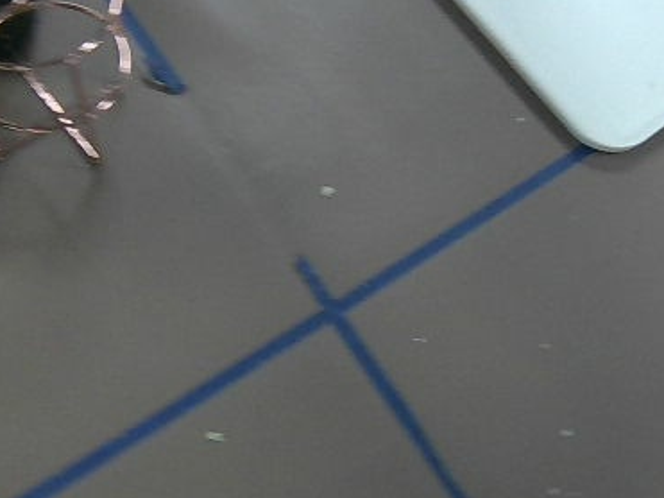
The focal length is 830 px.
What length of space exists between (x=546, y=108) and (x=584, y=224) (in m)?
0.087

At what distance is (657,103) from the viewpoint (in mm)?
576

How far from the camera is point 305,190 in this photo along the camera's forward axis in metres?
0.505

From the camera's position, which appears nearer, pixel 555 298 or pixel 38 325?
pixel 38 325

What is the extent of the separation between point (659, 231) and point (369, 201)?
196 mm

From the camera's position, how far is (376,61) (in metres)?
0.551

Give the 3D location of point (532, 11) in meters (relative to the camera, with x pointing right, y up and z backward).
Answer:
(0.144, 0.171, -0.591)

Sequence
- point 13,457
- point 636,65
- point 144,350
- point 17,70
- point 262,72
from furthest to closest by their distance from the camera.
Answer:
point 636,65
point 262,72
point 17,70
point 144,350
point 13,457

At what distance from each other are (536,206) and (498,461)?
165mm

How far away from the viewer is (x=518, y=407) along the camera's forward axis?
47.8 cm

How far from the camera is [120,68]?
51.3cm

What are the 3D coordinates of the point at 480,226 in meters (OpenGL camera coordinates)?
(0.093, 0.014, -0.518)

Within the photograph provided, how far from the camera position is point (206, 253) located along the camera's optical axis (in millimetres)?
479

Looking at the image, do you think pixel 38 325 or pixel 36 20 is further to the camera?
pixel 36 20

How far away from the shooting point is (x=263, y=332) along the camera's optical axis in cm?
46.8

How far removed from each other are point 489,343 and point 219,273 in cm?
16.3

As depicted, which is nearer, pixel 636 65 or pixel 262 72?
pixel 262 72

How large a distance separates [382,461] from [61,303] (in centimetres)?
19.2

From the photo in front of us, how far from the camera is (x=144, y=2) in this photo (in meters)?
0.535

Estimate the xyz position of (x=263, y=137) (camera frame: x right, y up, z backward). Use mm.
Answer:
(-42, 69, -514)

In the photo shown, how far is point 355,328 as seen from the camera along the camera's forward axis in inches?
18.83

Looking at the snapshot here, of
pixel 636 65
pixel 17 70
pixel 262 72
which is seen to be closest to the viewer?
pixel 17 70
